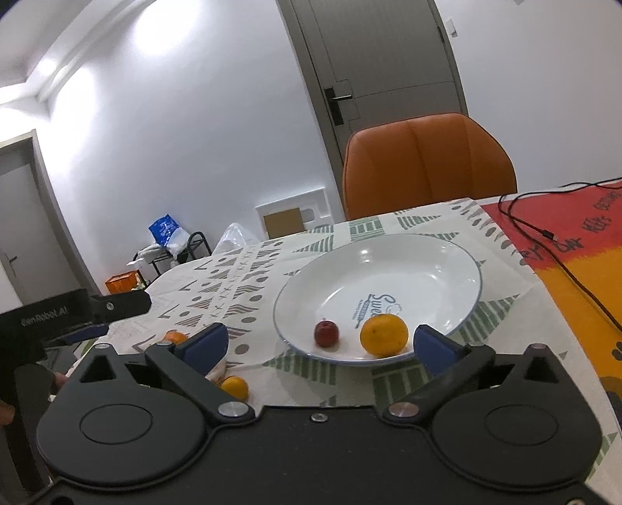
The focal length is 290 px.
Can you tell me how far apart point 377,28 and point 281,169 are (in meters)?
1.059

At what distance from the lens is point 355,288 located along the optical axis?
33.9cm

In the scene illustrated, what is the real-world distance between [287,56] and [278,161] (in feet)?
2.180

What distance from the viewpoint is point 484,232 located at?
0.348 meters

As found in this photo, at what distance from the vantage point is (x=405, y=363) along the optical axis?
0.226 meters

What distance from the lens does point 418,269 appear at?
1.043 feet

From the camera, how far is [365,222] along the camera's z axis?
52.9cm

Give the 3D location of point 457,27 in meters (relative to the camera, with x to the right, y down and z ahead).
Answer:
(0.719, -1.198, 1.027)

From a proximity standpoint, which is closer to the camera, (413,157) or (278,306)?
(278,306)

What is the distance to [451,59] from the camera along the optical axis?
1.262 m

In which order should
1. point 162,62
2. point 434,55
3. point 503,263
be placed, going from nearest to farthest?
point 503,263 < point 434,55 < point 162,62

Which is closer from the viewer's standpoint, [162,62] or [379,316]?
[379,316]

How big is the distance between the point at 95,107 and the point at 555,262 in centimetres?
273.0

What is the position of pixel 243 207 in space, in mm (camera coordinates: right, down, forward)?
(-503, -324, 1858)

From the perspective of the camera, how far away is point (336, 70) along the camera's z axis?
4.617 feet

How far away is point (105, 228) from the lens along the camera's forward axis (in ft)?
6.719

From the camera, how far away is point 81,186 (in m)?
1.885

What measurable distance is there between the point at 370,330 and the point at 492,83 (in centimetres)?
138.6

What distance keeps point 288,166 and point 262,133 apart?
0.264 metres

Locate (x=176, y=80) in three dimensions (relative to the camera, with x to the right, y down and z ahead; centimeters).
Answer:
(-94.3, -115.9, 148.6)

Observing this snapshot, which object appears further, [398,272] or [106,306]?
[398,272]

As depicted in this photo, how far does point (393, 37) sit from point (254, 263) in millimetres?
1569

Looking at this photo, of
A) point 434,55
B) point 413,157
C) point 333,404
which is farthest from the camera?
point 434,55
